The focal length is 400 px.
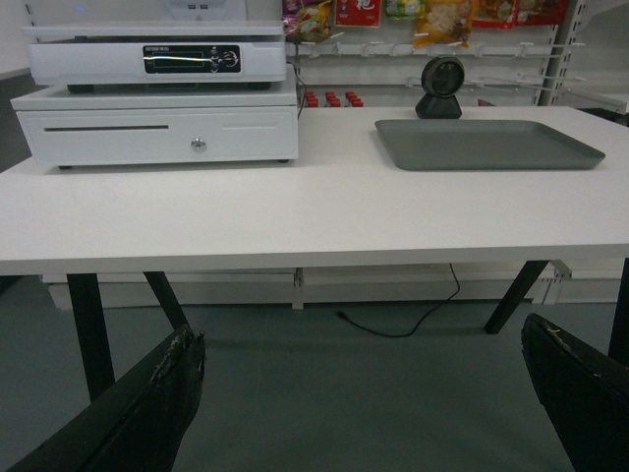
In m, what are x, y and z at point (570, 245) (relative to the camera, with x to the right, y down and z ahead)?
(0.280, 0.003, 0.440)

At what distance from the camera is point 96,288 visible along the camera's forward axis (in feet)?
2.261

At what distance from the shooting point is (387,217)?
1.612 feet

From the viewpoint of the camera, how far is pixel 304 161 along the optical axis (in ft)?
2.184

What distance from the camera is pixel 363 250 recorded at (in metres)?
0.425

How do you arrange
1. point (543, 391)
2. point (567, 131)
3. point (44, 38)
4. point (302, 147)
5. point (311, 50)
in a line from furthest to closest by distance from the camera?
point (311, 50) → point (567, 131) → point (302, 147) → point (44, 38) → point (543, 391)

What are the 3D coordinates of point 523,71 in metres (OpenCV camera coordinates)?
(0.744, -0.628, 1.440)

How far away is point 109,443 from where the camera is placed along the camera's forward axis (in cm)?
6.5

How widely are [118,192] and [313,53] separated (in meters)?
1.047

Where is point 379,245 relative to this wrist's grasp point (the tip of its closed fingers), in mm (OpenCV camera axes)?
(56, -20, 333)

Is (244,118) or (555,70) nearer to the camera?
(244,118)

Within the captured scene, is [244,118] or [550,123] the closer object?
[244,118]

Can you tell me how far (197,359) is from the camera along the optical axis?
99 millimetres

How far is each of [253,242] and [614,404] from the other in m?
0.390

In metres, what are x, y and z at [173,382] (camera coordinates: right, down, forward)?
(-0.031, 0.030, 0.085)

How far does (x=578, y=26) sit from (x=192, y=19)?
132.0 cm

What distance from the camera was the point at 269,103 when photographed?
591 mm

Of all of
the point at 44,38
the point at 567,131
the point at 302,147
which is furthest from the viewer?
the point at 567,131

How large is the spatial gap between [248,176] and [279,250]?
0.734 ft

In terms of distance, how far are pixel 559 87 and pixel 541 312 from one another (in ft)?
2.776

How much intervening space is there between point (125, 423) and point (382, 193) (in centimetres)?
51.1

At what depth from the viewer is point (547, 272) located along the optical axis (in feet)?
4.575

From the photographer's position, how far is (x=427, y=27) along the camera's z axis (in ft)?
4.357

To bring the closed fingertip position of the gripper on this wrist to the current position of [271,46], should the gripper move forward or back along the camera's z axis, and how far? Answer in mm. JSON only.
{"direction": "forward", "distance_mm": 466}

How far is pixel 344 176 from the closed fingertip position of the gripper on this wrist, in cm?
52.7

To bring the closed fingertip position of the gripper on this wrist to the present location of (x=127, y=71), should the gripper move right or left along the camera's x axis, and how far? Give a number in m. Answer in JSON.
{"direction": "left", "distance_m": 0.279}

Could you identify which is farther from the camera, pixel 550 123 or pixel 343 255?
pixel 550 123
